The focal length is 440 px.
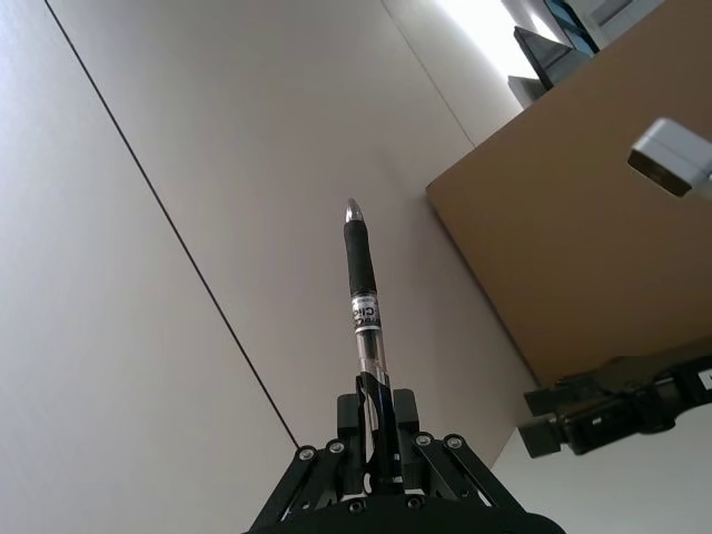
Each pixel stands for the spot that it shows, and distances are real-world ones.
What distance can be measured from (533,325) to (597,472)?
1.041 feet

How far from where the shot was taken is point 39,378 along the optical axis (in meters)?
0.415

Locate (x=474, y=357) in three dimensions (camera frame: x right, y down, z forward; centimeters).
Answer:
(22.3, 18.6, 83.8)

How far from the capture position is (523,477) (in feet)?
2.226

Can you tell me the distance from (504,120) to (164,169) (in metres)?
1.111

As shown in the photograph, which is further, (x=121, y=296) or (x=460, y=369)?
(x=460, y=369)

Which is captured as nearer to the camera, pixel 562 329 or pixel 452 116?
pixel 562 329

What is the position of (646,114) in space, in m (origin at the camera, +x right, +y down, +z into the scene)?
(0.448, -0.227, 0.672)

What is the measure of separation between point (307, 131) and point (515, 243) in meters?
0.448

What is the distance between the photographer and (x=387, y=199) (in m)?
0.867

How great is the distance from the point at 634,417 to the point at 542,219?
63.1 cm

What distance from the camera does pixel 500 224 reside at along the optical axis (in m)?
0.857

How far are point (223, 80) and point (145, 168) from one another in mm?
233

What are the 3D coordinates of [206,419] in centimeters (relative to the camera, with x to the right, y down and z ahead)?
(-17.2, 18.1, 49.5)

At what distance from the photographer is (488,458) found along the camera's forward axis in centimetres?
75.4

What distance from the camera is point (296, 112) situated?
799mm

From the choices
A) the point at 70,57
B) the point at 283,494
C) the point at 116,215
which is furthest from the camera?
the point at 70,57

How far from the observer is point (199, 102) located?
0.671 metres

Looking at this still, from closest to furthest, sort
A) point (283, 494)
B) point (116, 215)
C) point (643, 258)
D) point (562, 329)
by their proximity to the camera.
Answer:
1. point (283, 494)
2. point (116, 215)
3. point (643, 258)
4. point (562, 329)

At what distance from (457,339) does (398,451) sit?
70.0 cm

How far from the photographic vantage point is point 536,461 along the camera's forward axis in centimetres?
70.6

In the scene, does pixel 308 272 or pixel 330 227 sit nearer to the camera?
pixel 308 272

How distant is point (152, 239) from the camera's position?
0.547 meters
